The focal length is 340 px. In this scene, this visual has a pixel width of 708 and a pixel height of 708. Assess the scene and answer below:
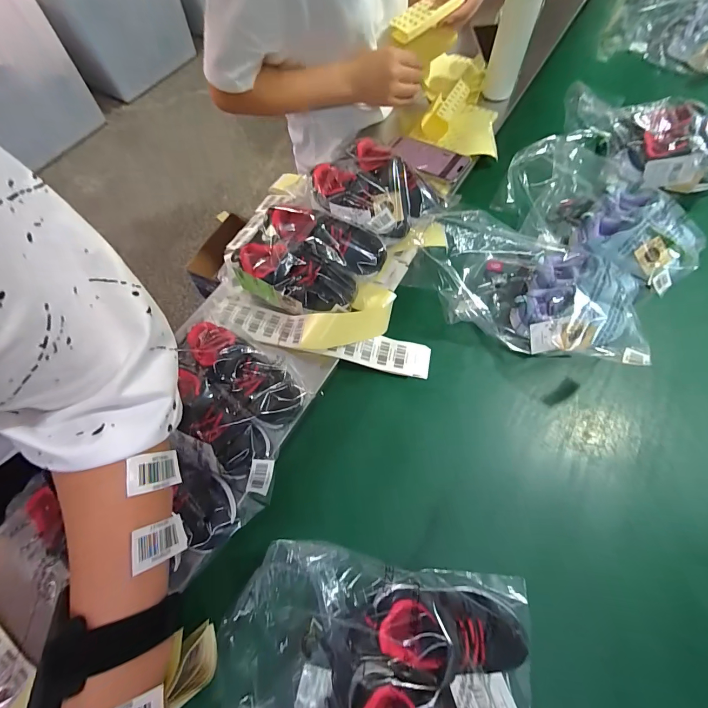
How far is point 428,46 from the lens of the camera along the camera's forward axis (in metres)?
0.644

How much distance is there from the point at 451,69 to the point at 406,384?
727 millimetres

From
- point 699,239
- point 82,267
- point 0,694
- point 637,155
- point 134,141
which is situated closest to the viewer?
point 82,267

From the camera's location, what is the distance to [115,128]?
5.747ft

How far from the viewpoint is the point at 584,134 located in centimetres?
67.5

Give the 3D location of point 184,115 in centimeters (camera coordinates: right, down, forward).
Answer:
(-88.1, -123.7, 177.7)

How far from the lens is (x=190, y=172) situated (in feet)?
5.412

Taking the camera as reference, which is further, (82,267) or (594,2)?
(594,2)

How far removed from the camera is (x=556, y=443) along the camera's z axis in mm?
463

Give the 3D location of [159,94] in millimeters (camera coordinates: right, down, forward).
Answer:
(-1039, -1389, 1834)

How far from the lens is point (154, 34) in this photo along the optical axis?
69.07 inches

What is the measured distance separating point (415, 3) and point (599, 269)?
55.9cm

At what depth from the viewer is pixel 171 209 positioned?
1534 millimetres

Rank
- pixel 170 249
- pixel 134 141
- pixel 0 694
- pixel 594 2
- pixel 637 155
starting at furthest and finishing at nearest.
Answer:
pixel 134 141 → pixel 170 249 → pixel 594 2 → pixel 637 155 → pixel 0 694

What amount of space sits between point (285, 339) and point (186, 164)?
5.370ft

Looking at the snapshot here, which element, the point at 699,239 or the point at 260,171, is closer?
the point at 699,239

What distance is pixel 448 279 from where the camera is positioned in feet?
1.617

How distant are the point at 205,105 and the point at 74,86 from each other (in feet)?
1.846

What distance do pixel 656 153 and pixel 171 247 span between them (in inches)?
59.20

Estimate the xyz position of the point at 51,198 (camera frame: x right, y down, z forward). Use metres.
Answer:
(-0.157, -0.080, 0.177)

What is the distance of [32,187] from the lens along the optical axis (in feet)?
0.558

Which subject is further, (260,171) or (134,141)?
(134,141)

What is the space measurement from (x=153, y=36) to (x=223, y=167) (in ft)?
2.772
